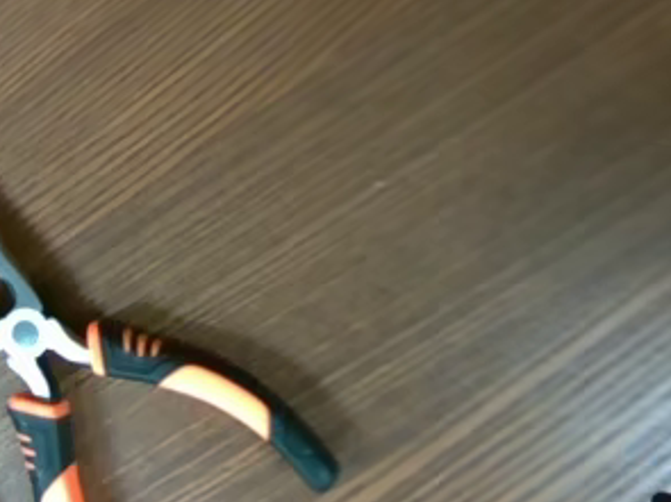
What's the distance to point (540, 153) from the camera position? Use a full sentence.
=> In camera coordinates, point (540, 153) has a depth of 248 millimeters.
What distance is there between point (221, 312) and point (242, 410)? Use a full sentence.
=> The Euclidean distance from point (221, 312) to point (242, 410) measures 35 millimeters.
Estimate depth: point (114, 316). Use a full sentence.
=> Point (114, 316) appears at a camera distance of 240 millimeters.
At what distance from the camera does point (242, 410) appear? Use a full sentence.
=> The camera is separated from point (242, 410) by 223 millimeters.
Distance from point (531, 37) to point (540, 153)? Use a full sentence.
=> Point (531, 37) lies at a distance from point (540, 153) of about 39 millimeters.
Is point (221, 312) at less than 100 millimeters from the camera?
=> No.
